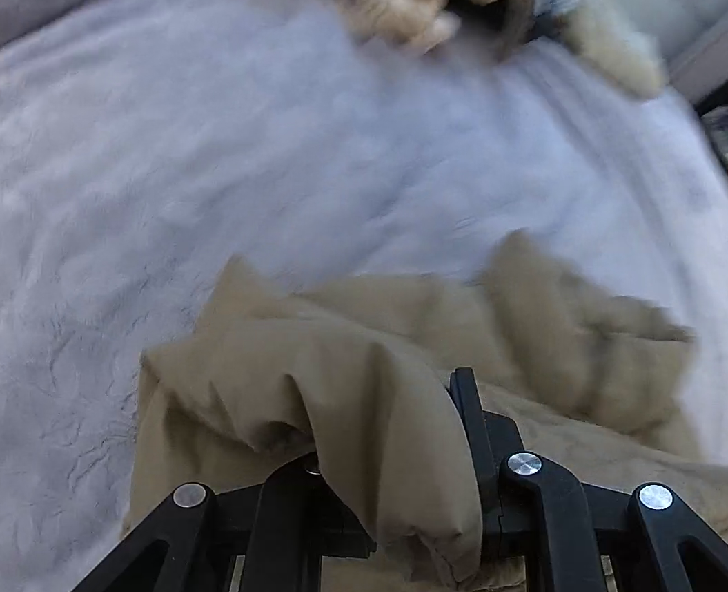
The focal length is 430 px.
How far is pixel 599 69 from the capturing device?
671mm

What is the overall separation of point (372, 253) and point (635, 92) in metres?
0.82

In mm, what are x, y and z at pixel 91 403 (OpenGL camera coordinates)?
(-156, -62, -200)

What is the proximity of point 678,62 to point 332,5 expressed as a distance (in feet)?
4.71

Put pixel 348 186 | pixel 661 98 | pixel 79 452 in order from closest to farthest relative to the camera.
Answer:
pixel 79 452, pixel 348 186, pixel 661 98

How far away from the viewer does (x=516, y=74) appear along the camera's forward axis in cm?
52.7

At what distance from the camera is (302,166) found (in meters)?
0.32

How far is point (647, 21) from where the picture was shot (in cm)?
108.5

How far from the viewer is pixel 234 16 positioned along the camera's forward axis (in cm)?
37.5

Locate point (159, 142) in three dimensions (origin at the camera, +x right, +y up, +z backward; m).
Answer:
(-0.158, 0.111, -0.282)

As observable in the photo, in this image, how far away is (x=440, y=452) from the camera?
0.07 m

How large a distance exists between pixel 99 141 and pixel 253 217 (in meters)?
0.14

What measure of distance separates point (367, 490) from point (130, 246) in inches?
9.33

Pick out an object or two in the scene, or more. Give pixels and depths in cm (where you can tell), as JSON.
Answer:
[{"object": "lilac bedspread", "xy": [143, 144], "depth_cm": 27.6}, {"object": "large beige garment", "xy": [350, 352]}]

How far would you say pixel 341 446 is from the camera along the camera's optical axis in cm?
7.6

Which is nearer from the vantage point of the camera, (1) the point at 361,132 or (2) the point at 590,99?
(1) the point at 361,132

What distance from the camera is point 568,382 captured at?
26.8 cm

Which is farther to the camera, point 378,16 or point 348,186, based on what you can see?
point 378,16
